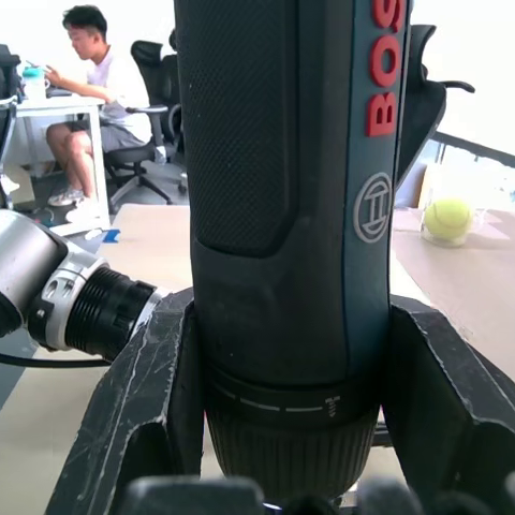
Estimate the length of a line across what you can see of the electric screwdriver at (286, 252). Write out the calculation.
Real size ≈ 3.4 cm
Edge pixels: (191, 252), (388, 252)
Apparent size = 388 − 191 = 197 px
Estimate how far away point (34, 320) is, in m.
0.254
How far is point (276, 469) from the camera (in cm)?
8.1
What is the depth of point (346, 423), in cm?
7.7
